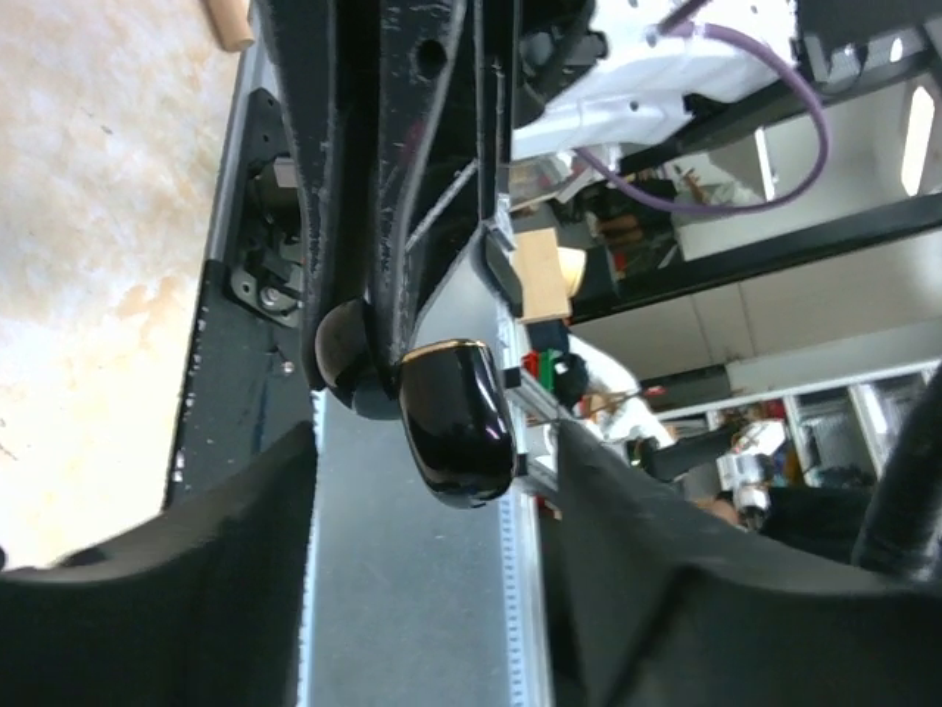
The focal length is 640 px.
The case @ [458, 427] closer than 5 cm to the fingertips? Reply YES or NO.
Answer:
YES
